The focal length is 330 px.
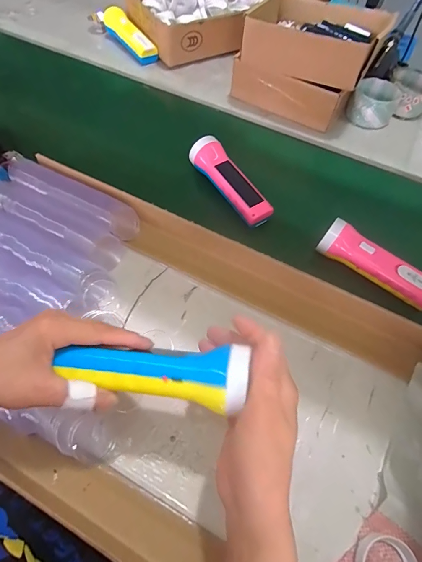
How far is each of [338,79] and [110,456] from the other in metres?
0.624

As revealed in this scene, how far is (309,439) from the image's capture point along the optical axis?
36.0cm

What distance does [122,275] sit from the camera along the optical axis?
17.56 inches

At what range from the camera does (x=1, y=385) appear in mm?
240

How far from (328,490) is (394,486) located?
6.7 centimetres

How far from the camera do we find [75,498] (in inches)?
13.58

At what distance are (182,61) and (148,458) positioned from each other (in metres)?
0.729

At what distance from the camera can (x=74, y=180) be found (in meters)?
0.471

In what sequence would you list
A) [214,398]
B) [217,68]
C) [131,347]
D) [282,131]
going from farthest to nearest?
[217,68] > [282,131] > [131,347] > [214,398]

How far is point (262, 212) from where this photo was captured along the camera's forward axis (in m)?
0.482

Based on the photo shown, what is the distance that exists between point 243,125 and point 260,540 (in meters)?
0.644

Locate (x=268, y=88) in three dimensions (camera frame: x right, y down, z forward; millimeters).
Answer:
(105, -352, 611)

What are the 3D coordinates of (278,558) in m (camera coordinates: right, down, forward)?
(0.041, 0.169, 0.202)

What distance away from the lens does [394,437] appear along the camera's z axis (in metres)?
0.358

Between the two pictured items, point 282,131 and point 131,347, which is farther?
point 282,131

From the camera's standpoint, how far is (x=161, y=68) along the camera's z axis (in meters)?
0.694

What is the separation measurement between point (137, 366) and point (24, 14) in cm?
96.7

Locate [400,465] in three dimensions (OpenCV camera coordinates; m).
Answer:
(0.198, 0.193, 0.348)

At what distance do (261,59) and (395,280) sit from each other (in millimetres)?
435

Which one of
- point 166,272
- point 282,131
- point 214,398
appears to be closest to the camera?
point 214,398

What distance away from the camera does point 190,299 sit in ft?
1.427

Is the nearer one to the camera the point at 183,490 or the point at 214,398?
the point at 214,398
